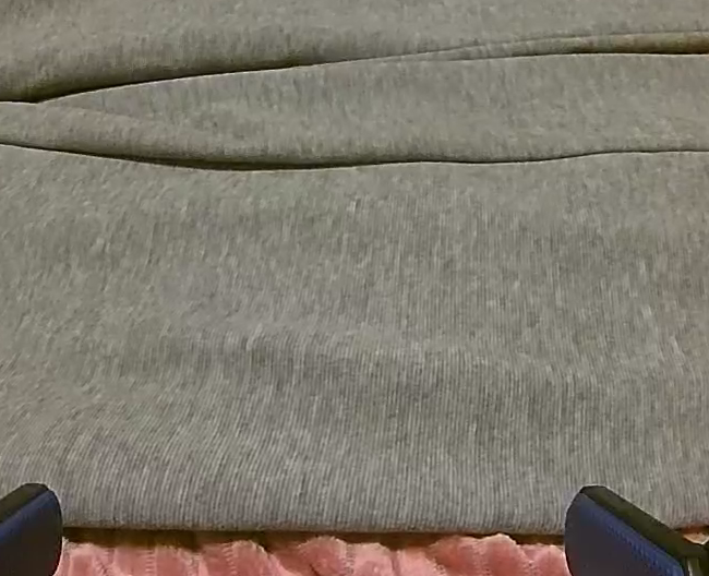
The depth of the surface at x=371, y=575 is 24.1 centimetres.
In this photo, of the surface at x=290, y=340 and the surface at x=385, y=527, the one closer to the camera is the surface at x=385, y=527.
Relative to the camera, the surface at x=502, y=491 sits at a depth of 25.5 centimetres.
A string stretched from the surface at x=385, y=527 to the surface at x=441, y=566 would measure 2.2 centimetres.
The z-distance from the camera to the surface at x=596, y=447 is 26.6 centimetres.
